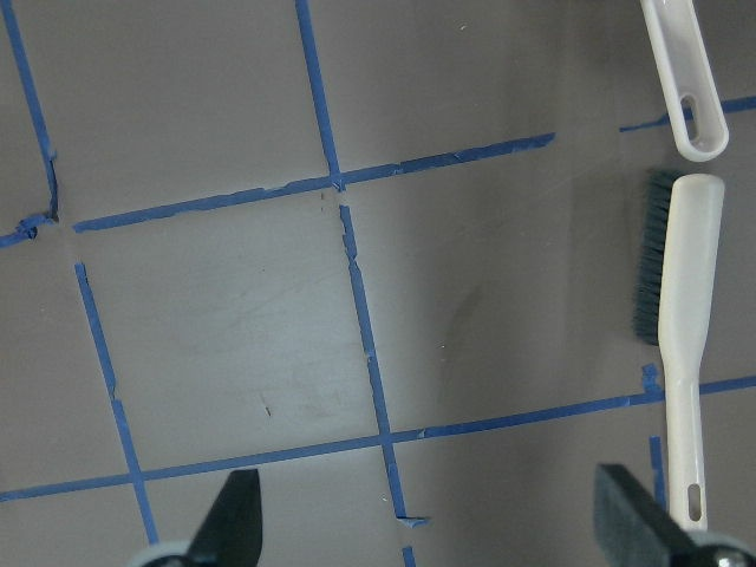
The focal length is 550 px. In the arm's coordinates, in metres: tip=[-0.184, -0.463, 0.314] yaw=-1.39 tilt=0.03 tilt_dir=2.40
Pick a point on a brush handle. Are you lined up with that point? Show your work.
Brush handle: pixel (691, 241)
Where the gripper would land: (408, 301)
Offset right in the image ≈ 0.213 m
Offset up in the image ≈ 0.051 m
Image right, in the arm's axes = (cos(yaw), sin(yaw)) = (cos(-1.39), sin(-1.39)) = (0.180, -0.984)
Image up, in the arm's axes = (-sin(yaw), cos(yaw)) = (0.984, 0.180)
Move = offset right · image right + offset up · image up = 0.213 · (0.180, -0.984) + 0.051 · (0.984, 0.180) = (0.089, -0.200) m
Goal = tip + move = (-0.184, -0.463) + (0.089, -0.200) = (-0.095, -0.663) m
Distance to move = √(0.089² + (-0.200)²) = 0.219 m
Lined up (within 0.02 m)? 0.219 ≥ 0.02, so no
